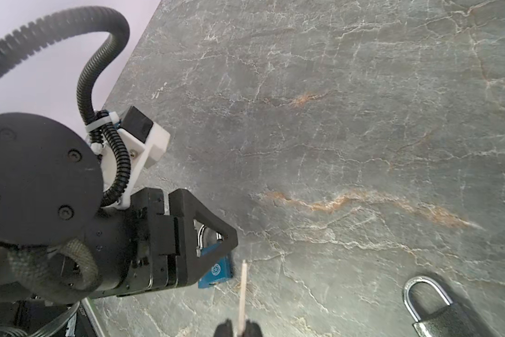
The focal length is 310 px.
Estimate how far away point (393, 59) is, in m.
0.288
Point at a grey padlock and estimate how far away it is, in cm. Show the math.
Location: (454, 336)
Edge pixels: (417, 334), (462, 308)
Apparent size = √((462 - 417)² + (334 - 308)²) = 52 px
True size ≈ 3.1 cm
Distance from the camera = focal length · true size / apparent size = 310 · 3.1 / 52 = 18.5 cm
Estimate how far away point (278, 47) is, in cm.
38.0
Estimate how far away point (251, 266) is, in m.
0.303
